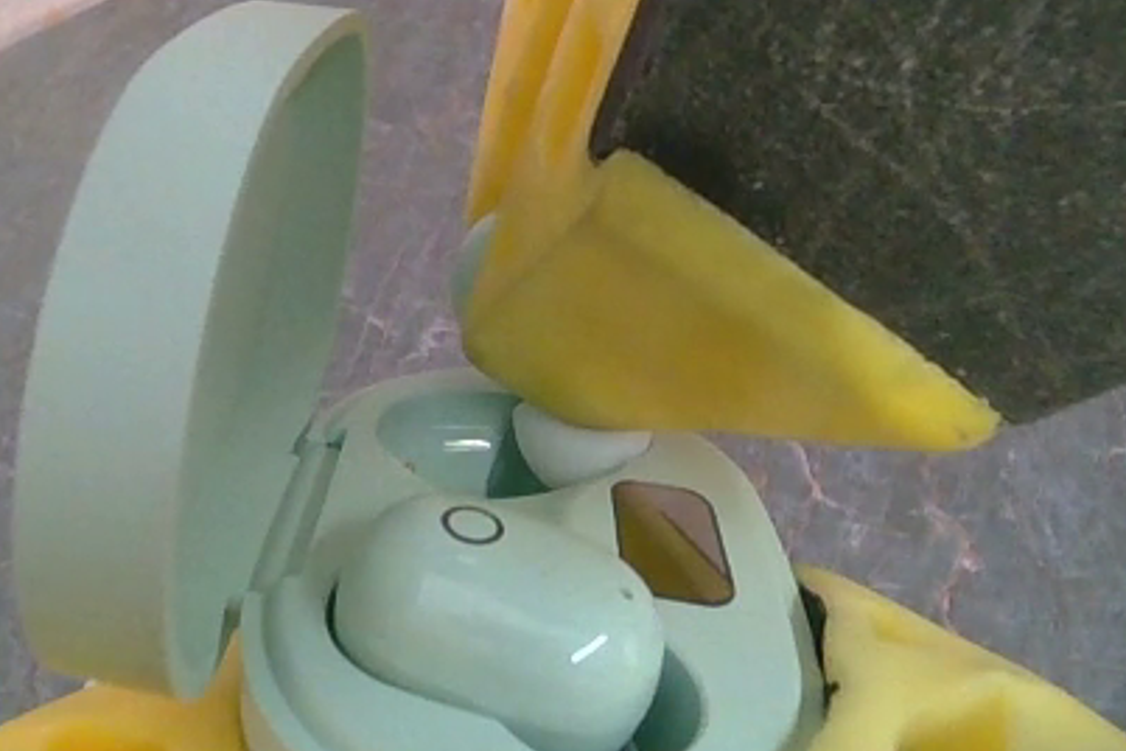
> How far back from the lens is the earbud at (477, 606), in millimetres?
65 mm, roughly.
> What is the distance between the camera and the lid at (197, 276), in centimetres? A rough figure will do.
That's 5 cm.
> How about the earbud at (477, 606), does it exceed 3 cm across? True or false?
false
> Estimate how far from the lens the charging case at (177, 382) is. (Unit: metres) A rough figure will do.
Approximately 0.05 m.
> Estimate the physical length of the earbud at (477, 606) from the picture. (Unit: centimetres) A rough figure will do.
Around 2 cm long.
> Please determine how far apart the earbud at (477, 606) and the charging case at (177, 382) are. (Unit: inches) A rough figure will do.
It's about 1 in.
